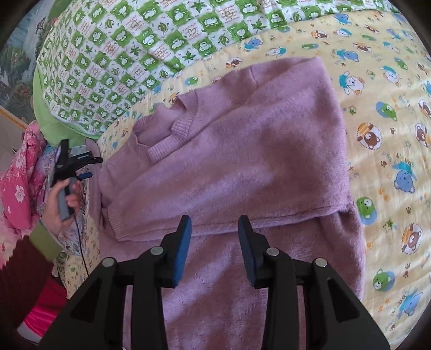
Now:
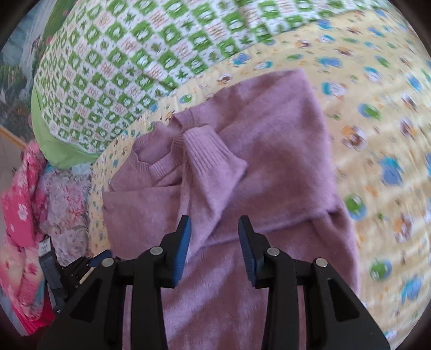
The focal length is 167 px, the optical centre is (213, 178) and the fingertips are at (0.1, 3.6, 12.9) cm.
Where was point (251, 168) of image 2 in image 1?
[258, 157]
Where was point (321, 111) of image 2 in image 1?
[338, 104]
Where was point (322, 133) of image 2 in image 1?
[338, 127]
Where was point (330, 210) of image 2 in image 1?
[341, 212]
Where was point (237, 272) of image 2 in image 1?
[235, 269]
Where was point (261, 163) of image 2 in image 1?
[270, 151]
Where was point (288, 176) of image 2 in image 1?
[299, 169]
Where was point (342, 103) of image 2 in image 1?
[359, 98]
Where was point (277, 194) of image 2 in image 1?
[286, 188]
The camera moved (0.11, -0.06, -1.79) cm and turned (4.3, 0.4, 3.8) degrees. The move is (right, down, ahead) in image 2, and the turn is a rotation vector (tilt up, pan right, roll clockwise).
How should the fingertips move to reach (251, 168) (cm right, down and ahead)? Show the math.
Same point in image 1: (258, 157)
Lens distortion: small
Corrected for the turn = (258, 157) rotated by (-4.3, -0.4, -3.8) degrees = (255, 167)
Parallax in x = 255 - 251 = 4 px, too small to triangulate
Depth ≈ 19.1 cm
Right of the camera = (x - centre x) * depth / focal length = (251 - 213) * 19.1 / 167 = 4.3 cm
Down from the camera = (y - centre y) * depth / focal length = (168 - 178) * 19.1 / 167 = -1.1 cm
From the fingertips = (right, down, depth) - fingertips = (4.3, -1.1, 19.1) - (0.1, 3.6, 12.9) = (4.2, -4.7, 6.2) cm
Would closing now pinch that exact spot? no
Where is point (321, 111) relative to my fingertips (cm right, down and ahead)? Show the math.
Same point in image 1: (338, 104)
Lens distortion: too large to triangulate
Depth ≈ 14.8 cm
Right of the camera ≈ 12.2 cm
Down from the camera ≈ -7.5 cm
From the fingertips = (right, down, depth) - fingertips = (12.2, -7.5, 14.8) - (0.1, 3.6, 12.9) = (12.1, -11.1, 1.9) cm
Would closing now pinch that exact spot? no
